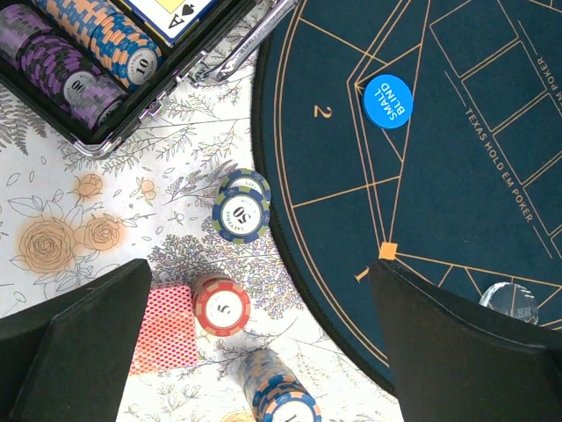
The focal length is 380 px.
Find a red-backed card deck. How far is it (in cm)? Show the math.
Position in the image: (165, 352)
Opposite edges: (156, 288), (164, 369)
Size in the image = sqrt((164 - 156)^2 + (369 - 288)^2) = 81 px
True size: about 6.3 cm
Depth = focal length * true size / size in the image = 380 * 6.3 / 81 = 29.6 cm
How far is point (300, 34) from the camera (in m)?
0.337
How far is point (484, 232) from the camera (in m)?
0.373
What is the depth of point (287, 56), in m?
0.334
